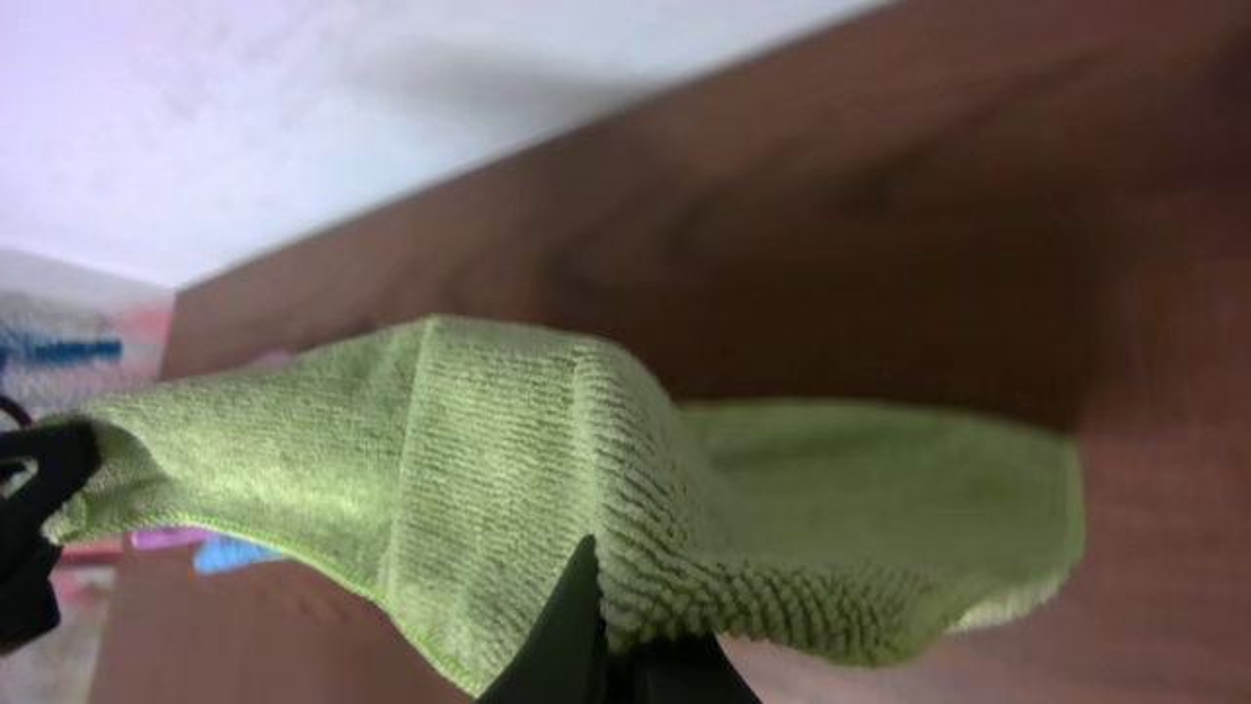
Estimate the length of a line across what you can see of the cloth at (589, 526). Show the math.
Physical size ≈ 32.3 cm
Edge pixels: (97, 433), (1026, 610)
Apparent size = √((1026 - 97)² + (610 - 433)²) = 946 px
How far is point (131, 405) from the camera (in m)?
0.20
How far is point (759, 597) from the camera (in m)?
0.07
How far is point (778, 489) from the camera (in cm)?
27.8
